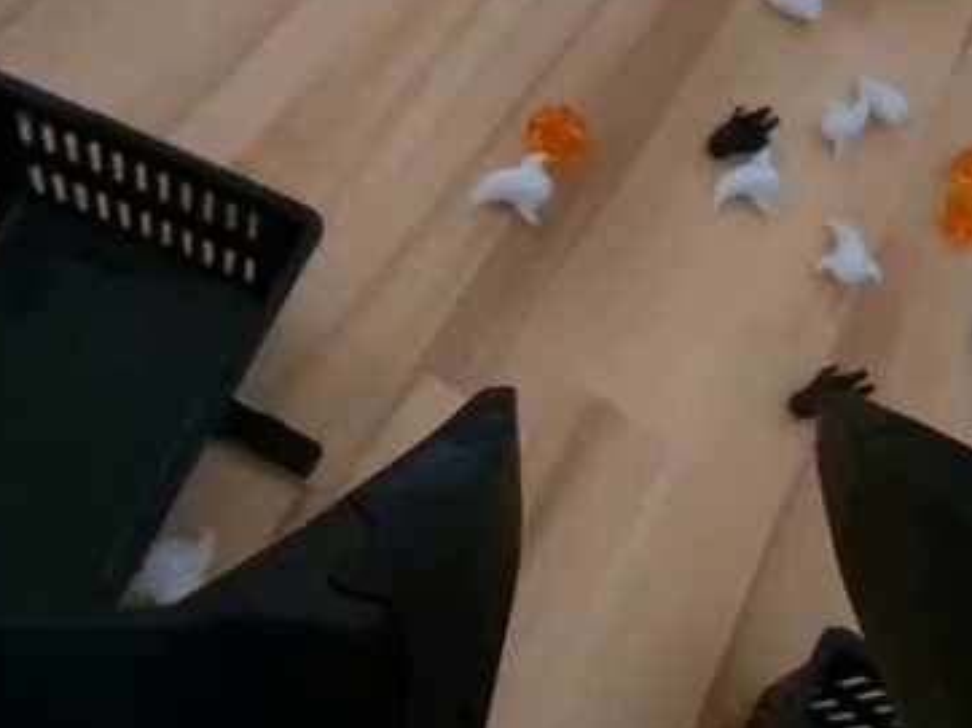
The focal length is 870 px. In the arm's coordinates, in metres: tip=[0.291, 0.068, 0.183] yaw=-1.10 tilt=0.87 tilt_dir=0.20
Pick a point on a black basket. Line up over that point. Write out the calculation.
Black basket: at (25, 275)
Where the gripper would land: (463, 619)
Error right in the image ≈ -0.146 m
Error up in the image ≈ 0.095 m
Image right, in the arm's axes = (cos(yaw), sin(yaw)) = (cos(-1.10), sin(-1.10)) = (0.454, -0.891)
Image up, in the arm's axes = (-sin(yaw), cos(yaw)) = (0.891, 0.454)
Move = error right × image right + error up × image up = -0.146 × (0.454, -0.891) + 0.095 × (0.891, 0.454) = (0.018, 0.173) m
Target = tip + move = (0.291, 0.068) + (0.018, 0.173) = (0.309, 0.241) m
Length of the move = √(0.018² + 0.173²) = 0.174 m
Lined up before moving (within 0.02 m)? 0.174 ≥ 0.02, so no
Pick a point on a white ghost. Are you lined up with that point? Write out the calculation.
White ghost: at (519, 186)
Where the gripper would land: (463, 619)
Error right in the image ≈ 0.006 m
Error up in the image ≈ 0.152 m
Image right, in the arm's axes = (cos(yaw), sin(yaw)) = (cos(-1.10), sin(-1.10)) = (0.454, -0.891)
Image up, in the arm's axes = (-sin(yaw), cos(yaw)) = (0.891, 0.454)
Move = error right × image right + error up × image up = 0.006 × (0.454, -0.891) + 0.152 × (0.891, 0.454) = (0.138, 0.064) m
Target = tip + move = (0.291, 0.068) + (0.138, 0.064) = (0.429, 0.132) m
Length of the move = √(0.138² + 0.064²) = 0.152 m
Lined up (within 0.02 m)? 0.152 ≥ 0.02, so no
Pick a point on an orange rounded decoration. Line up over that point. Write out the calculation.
Orange rounded decoration: at (557, 132)
Where the gripper would land: (463, 619)
Error right in the image ≈ 0.021 m
Error up in the image ≈ 0.184 m
Image right, in the arm's axes = (cos(yaw), sin(yaw)) = (cos(-1.10), sin(-1.10)) = (0.454, -0.891)
Image up, in the arm's axes = (-sin(yaw), cos(yaw)) = (0.891, 0.454)
Move = error right × image right + error up × image up = 0.021 × (0.454, -0.891) + 0.184 × (0.891, 0.454) = (0.173, 0.065) m
Target = tip + move = (0.291, 0.068) + (0.173, 0.065) = (0.464, 0.133) m
Length of the move = √(0.173² + 0.065²) = 0.185 m
Lined up before moving (within 0.02 m)? 0.185 ≥ 0.02, so no
